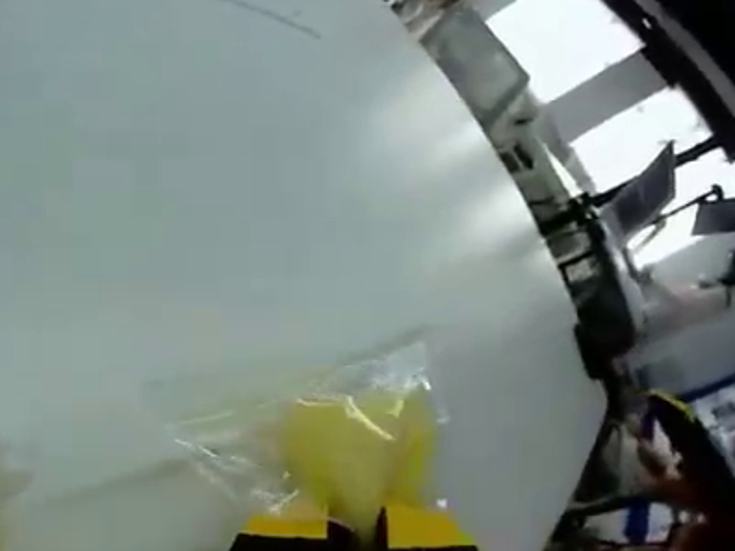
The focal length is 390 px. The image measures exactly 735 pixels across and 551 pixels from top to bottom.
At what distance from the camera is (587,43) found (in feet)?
10.773

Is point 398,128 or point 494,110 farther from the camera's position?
point 494,110

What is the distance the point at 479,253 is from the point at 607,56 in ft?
14.571

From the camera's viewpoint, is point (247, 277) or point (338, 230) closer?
point (247, 277)

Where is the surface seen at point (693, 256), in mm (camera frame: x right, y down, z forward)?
(3085, -265, 2774)

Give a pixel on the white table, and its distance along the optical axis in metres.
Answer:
[154,169], 0.163 metres

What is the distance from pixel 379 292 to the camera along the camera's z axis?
24.3 cm

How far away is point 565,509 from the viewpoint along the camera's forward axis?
0.307 m

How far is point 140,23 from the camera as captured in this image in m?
0.194

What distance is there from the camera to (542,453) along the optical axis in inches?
12.33

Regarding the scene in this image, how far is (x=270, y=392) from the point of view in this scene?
0.157 meters

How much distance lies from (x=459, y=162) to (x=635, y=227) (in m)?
0.595

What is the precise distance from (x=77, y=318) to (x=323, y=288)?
0.126 m

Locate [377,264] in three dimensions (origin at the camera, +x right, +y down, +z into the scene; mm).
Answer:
(7, -7, 254)

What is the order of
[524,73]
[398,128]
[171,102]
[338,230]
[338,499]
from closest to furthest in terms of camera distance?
[338,499], [171,102], [338,230], [398,128], [524,73]

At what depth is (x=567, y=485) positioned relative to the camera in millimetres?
329

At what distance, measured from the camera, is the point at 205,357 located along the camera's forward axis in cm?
14.3

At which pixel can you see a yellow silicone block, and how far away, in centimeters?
[359, 442], 11.1 centimeters

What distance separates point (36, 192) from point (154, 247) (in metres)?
0.061
